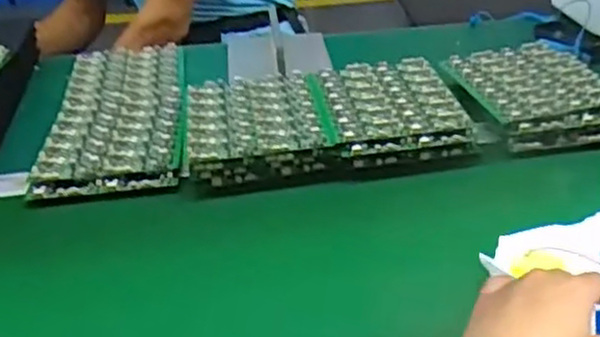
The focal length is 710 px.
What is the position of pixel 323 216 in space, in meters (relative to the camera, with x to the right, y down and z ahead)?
(0.037, 0.076, 1.126)

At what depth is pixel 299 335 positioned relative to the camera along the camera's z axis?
114.6 centimetres

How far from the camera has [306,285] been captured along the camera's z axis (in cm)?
113.8

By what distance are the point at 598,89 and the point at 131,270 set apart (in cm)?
65.7

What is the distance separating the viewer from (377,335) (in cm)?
115.5

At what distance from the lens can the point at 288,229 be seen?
111.0cm

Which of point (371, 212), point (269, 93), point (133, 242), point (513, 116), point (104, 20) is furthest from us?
point (104, 20)

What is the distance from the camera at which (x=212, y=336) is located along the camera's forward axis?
1089 millimetres

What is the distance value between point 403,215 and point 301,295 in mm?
208

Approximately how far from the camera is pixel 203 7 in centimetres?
126.8

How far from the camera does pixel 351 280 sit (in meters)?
1.152

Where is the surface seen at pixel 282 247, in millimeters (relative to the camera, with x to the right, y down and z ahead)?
(-26, 123, 1115)

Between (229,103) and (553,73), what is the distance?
0.384 meters

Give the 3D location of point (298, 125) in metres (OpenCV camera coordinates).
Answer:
(-0.001, -0.045, 0.761)

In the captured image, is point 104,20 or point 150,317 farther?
point 104,20

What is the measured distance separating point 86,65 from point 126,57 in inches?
2.11

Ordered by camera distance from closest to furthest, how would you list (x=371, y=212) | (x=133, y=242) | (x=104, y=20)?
(x=133, y=242) → (x=371, y=212) → (x=104, y=20)

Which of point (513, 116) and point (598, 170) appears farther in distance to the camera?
point (598, 170)

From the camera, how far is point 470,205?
1.137 metres

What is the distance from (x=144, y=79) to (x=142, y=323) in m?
0.344

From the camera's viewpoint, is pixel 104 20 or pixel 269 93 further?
pixel 104 20

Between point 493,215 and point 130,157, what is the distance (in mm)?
615

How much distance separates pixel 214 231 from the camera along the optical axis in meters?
1.070
